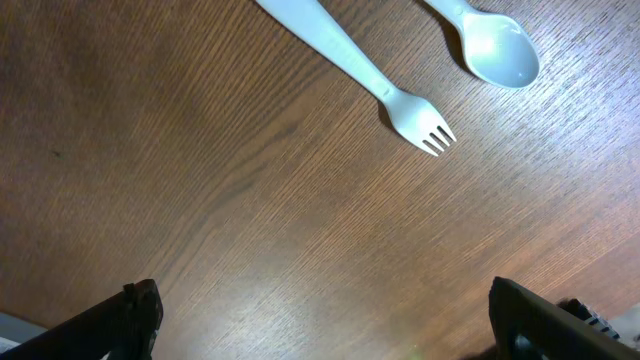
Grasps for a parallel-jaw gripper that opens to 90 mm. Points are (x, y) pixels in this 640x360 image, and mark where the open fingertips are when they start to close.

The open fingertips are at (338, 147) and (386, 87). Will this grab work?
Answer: No

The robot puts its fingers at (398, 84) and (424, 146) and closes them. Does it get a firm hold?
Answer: No

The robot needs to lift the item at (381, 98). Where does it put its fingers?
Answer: [[385, 142], [440, 89]]

